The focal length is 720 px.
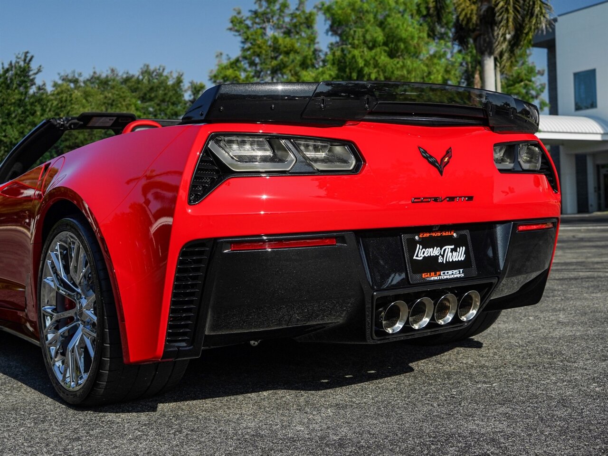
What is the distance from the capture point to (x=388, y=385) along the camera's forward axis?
3102 mm

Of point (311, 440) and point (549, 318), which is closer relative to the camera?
point (311, 440)

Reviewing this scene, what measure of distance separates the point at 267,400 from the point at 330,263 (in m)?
0.71

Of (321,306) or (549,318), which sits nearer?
(321,306)

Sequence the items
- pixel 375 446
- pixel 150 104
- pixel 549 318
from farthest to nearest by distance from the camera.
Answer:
pixel 150 104
pixel 549 318
pixel 375 446

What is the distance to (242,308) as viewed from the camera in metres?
2.54

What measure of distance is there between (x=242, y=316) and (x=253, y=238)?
0.30m

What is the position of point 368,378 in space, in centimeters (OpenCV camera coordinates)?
(29, 68, 325)

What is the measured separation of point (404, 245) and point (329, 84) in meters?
0.68

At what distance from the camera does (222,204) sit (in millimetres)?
2410

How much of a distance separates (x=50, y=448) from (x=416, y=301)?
1423mm

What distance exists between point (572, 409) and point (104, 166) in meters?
2.00

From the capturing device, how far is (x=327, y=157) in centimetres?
264

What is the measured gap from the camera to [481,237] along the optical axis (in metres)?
3.01

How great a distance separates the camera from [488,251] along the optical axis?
119 inches

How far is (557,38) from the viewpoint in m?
33.3

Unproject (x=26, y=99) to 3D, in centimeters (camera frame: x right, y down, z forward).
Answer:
(-933, -434, 2425)

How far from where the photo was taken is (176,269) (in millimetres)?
2430

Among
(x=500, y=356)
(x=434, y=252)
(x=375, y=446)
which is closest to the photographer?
(x=375, y=446)

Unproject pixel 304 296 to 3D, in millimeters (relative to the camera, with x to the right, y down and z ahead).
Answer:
(3, 247, 2598)

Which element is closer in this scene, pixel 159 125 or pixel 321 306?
pixel 321 306

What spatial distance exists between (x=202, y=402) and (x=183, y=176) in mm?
1035

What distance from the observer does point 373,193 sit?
2.65m
